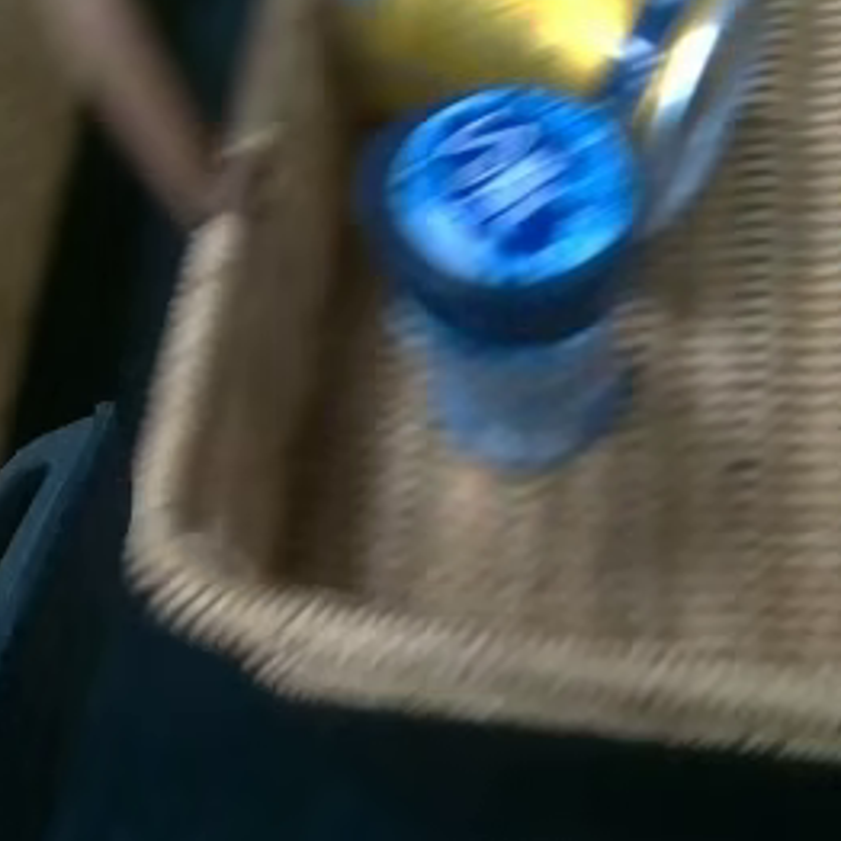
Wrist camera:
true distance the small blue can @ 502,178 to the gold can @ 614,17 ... 6.8 centimetres.
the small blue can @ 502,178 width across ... 4.4 centimetres.
